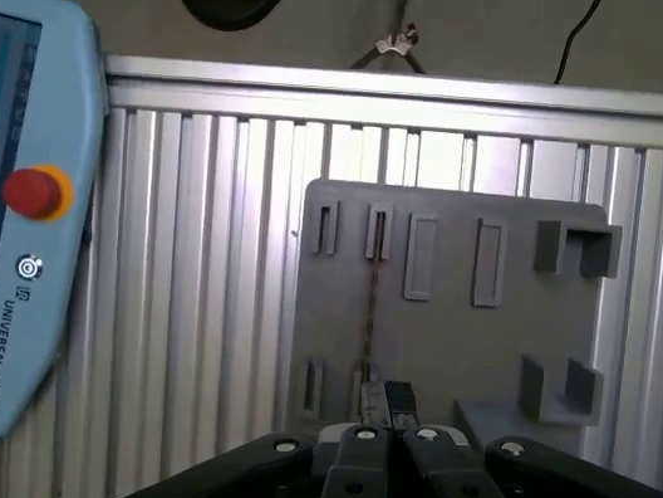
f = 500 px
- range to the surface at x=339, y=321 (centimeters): 34.3
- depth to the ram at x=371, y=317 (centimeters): 33.9
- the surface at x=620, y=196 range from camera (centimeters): 33.8
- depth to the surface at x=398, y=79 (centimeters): 34.0
